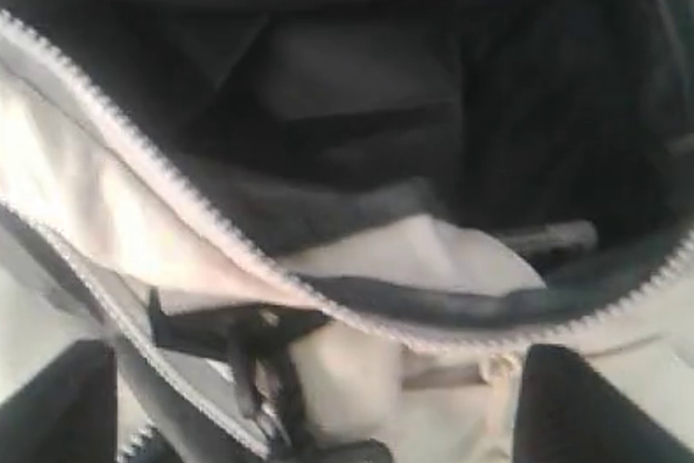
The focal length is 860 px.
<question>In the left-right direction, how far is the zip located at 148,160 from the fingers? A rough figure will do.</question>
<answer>4 centimetres left.</answer>
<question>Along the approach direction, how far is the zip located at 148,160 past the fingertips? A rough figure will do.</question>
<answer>8 centimetres.</answer>
